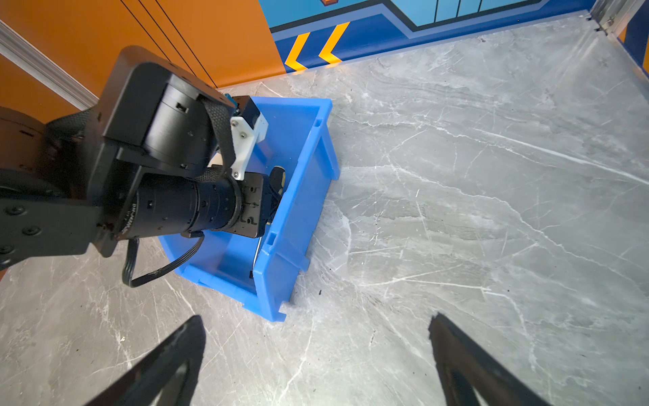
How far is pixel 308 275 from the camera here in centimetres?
30.6

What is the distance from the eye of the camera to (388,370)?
0.239 m

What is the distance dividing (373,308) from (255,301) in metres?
0.136

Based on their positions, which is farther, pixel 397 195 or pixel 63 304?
pixel 63 304

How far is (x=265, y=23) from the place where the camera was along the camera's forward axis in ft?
1.549

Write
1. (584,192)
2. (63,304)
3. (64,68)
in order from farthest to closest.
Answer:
(64,68) → (63,304) → (584,192)

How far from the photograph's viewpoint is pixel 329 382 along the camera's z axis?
24.8cm

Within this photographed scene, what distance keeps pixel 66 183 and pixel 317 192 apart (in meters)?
0.227

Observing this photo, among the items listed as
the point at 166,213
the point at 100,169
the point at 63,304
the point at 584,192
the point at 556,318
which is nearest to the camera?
the point at 100,169

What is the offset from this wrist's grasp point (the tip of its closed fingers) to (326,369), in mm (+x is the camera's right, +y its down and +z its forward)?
(11, 131, 160)

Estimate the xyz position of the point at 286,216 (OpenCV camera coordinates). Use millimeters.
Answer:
(-30, 18, 223)

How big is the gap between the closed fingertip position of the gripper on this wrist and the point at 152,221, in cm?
14.2

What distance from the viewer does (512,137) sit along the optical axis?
1.023 feet

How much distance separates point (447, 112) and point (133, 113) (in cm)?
39.4

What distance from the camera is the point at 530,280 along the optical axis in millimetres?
239

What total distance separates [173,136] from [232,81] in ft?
1.721

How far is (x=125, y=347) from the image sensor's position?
33.2 centimetres

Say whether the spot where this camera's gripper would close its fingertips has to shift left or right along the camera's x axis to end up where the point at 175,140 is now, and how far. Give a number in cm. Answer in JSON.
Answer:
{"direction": "left", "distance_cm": 9.3}

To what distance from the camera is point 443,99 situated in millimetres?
371

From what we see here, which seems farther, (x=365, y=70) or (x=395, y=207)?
(x=365, y=70)

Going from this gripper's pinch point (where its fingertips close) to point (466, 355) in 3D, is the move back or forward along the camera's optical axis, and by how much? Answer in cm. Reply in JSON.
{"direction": "back", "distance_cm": 2.3}

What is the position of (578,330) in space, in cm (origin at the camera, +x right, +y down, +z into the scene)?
(24.5, 11.8, 21.4)

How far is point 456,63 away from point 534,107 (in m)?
0.141

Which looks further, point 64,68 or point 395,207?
point 64,68

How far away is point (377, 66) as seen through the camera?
45.0cm

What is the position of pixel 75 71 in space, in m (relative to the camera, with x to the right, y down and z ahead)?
(-0.655, -0.317, 0.616)

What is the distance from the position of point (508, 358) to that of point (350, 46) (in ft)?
1.762
